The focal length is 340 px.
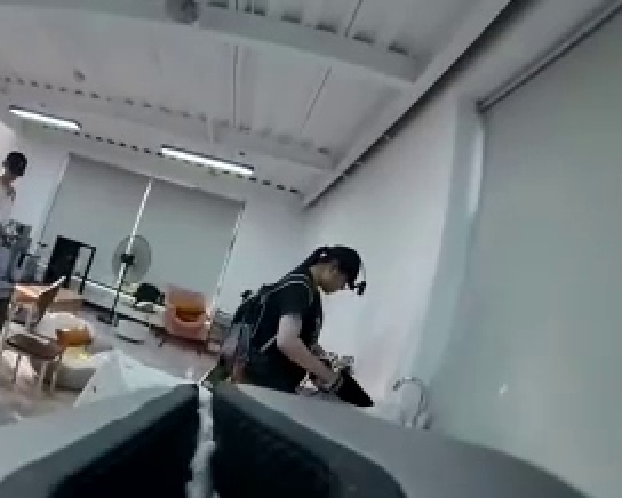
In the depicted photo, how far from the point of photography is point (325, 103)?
2894 millimetres

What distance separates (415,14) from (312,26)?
644 millimetres

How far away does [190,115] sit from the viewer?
11.557 feet

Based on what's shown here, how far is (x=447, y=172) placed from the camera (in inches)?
77.20

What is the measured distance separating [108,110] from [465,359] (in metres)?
4.124

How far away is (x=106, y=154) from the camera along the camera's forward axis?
13.040 feet

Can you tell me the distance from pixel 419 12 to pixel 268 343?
1.960m

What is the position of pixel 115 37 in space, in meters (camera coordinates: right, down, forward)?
(-1.532, -1.758, 2.194)

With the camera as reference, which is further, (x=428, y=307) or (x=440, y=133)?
(x=440, y=133)

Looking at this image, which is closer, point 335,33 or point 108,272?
point 335,33

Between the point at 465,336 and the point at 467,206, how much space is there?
68.7cm

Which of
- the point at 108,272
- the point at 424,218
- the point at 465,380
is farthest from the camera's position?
the point at 108,272

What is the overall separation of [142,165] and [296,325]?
3658mm

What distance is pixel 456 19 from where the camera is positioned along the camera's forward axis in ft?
5.649

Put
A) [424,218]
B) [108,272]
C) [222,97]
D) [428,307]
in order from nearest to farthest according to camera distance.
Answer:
[428,307]
[424,218]
[222,97]
[108,272]

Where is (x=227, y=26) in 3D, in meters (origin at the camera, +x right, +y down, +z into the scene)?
(-0.464, -1.405, 1.856)

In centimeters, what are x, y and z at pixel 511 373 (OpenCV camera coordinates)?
(81.1, 49.6, 134.2)

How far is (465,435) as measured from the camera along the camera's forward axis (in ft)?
4.707

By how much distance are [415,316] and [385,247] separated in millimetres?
731

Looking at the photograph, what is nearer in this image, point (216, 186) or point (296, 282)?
point (296, 282)

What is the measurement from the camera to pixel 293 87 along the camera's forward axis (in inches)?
107.01

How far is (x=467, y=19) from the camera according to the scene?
5.059 feet

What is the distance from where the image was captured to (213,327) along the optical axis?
4766 millimetres
